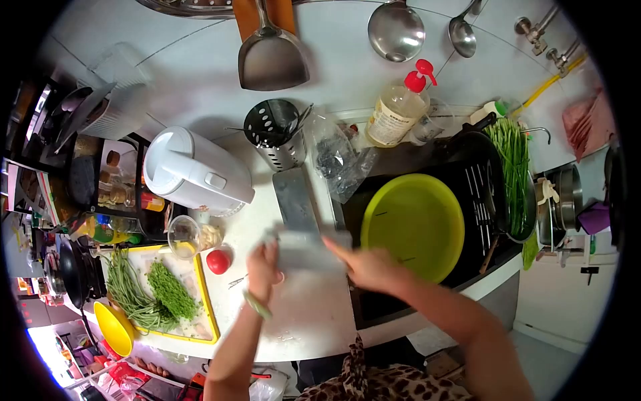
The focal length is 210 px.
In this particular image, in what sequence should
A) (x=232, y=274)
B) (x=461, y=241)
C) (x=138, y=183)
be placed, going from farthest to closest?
(x=461, y=241), (x=232, y=274), (x=138, y=183)

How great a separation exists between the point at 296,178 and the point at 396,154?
0.305 meters

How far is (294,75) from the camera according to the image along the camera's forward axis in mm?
247

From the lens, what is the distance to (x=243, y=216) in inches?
18.88

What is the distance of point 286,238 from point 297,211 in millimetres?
63

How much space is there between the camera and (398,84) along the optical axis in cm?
31.2

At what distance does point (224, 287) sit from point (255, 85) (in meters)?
0.462

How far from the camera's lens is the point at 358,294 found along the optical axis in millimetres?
442

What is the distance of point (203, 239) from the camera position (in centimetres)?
43.2

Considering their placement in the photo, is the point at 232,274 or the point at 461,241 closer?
the point at 232,274

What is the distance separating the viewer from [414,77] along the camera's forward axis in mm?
267

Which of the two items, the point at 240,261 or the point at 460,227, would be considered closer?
the point at 240,261

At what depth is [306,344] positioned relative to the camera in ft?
1.410

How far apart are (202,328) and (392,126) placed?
2.245 ft

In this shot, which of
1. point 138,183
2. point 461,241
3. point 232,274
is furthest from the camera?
point 461,241

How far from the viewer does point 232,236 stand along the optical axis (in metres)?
0.474

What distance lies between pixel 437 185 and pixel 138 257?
95.0cm

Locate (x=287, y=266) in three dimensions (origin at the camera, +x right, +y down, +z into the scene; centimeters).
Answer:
(-5.4, 15.0, 43.8)

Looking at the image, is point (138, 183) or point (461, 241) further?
point (461, 241)

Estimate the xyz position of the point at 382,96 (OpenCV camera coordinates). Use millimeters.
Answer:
(134, -195, 337)

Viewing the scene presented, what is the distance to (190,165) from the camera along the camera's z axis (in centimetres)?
25.0

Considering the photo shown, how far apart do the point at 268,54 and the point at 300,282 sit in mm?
444

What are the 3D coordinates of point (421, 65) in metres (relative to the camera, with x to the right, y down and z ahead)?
(0.173, -0.211, 0.237)
